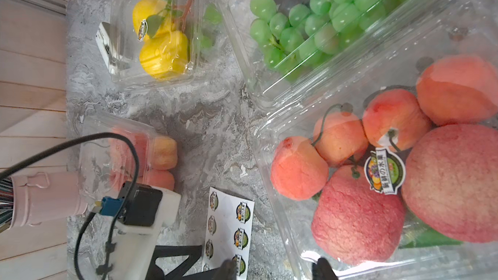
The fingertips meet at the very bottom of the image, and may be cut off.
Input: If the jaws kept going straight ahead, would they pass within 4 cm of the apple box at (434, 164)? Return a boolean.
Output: False
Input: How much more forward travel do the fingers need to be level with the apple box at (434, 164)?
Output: 5.0 cm.
